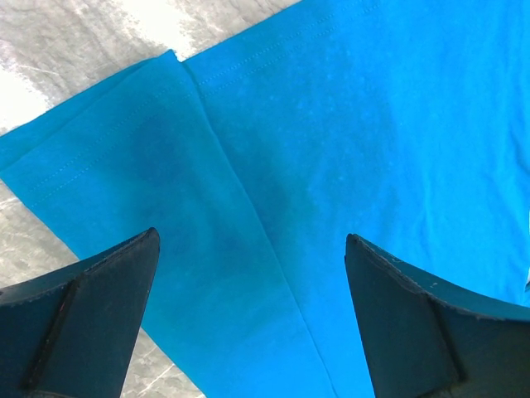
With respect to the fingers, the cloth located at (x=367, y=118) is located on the right.
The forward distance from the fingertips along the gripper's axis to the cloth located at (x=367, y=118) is 3.9 in.
